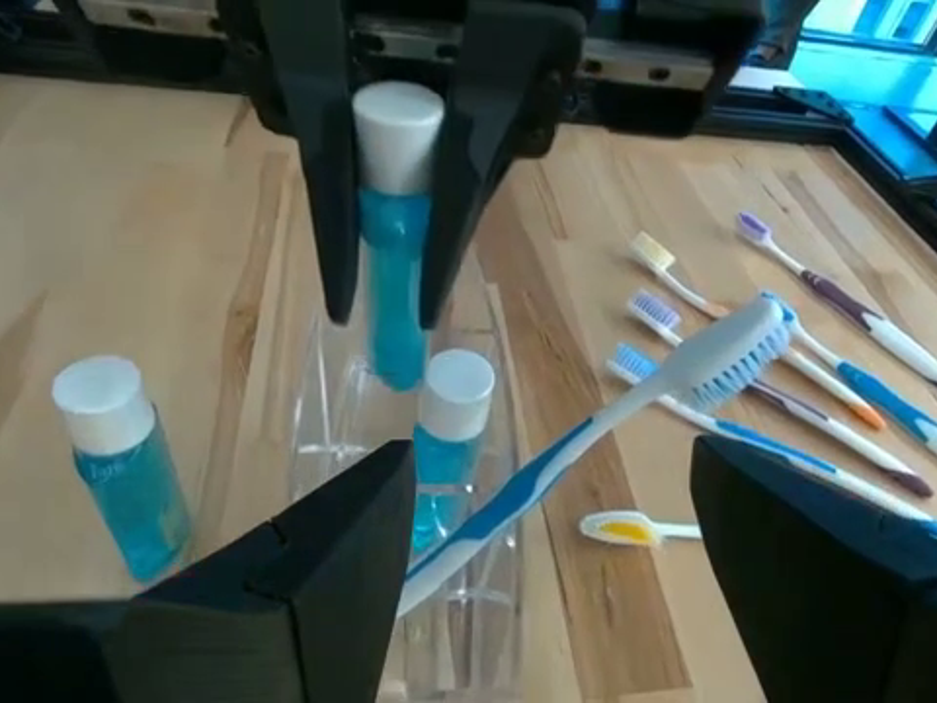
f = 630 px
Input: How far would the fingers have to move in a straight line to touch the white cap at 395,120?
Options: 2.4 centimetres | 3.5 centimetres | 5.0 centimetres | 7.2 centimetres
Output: 7.2 centimetres
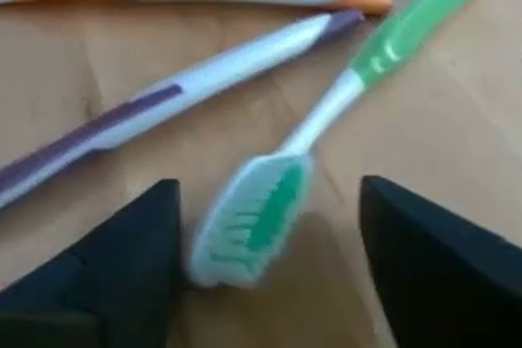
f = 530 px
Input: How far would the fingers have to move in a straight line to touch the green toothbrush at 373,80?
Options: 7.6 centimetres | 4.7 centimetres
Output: 4.7 centimetres
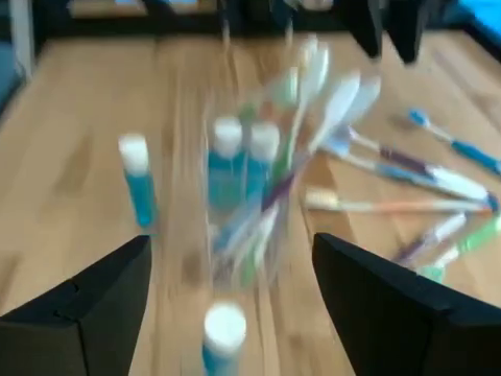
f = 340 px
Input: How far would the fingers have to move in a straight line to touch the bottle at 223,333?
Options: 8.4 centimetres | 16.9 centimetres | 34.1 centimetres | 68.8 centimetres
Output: 8.4 centimetres
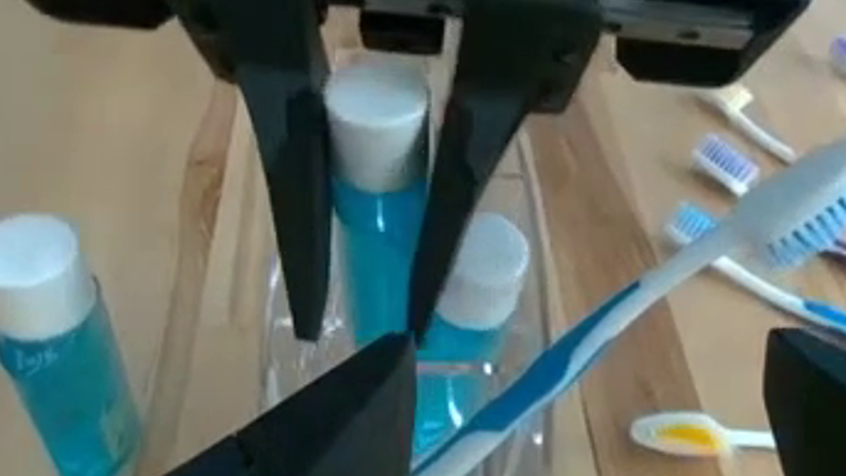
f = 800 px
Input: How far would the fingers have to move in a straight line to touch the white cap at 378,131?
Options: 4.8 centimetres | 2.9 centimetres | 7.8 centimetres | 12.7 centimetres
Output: 7.8 centimetres
